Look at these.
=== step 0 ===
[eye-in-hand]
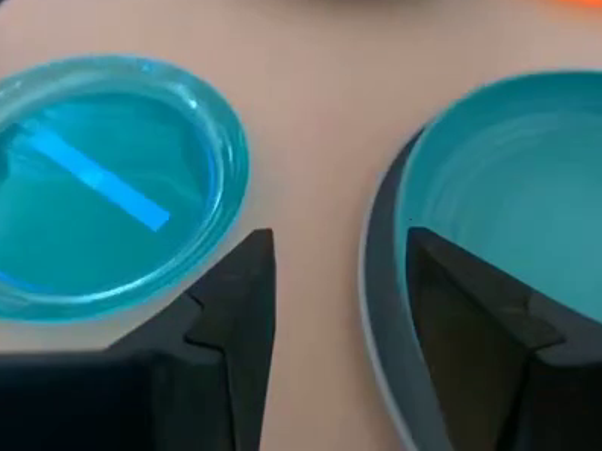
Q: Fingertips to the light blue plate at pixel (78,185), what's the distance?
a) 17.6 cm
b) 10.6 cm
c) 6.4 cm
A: a) 17.6 cm
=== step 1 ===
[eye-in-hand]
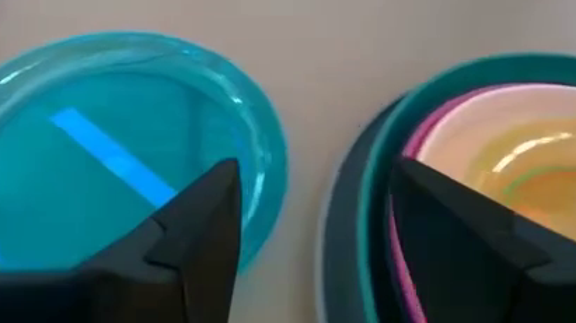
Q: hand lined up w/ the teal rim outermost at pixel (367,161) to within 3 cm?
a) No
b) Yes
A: a) No
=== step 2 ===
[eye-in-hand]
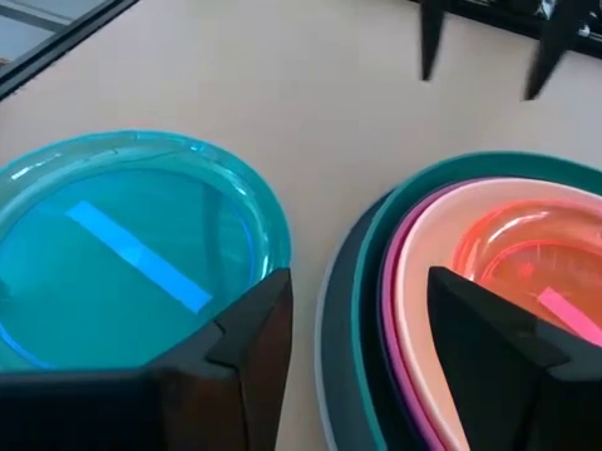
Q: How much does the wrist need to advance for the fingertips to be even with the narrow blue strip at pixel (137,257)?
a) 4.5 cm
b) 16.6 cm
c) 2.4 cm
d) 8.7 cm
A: d) 8.7 cm
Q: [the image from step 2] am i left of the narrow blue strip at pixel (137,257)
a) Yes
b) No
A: b) No
